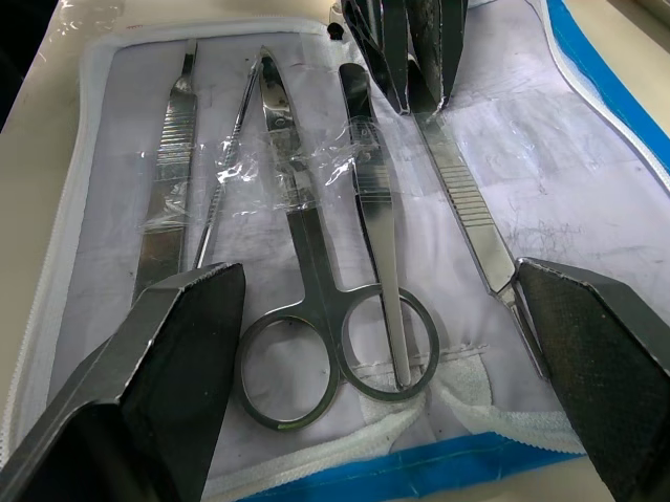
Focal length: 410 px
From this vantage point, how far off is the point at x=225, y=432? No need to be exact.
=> approximately 9 centimetres
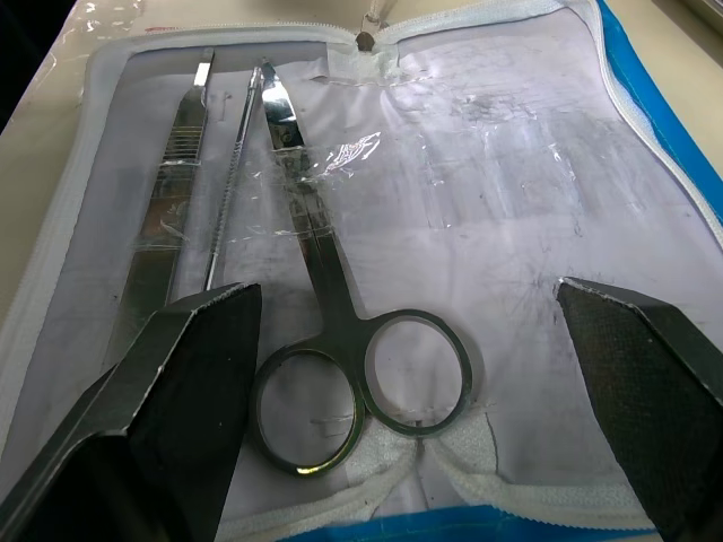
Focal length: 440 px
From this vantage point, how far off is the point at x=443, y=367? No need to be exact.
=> approximately 10 centimetres
